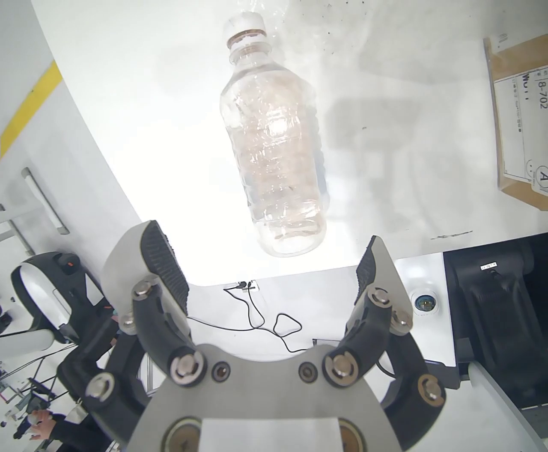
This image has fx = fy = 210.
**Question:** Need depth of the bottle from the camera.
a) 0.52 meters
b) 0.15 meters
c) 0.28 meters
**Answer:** b)

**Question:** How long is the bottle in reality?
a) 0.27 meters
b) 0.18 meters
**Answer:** b)

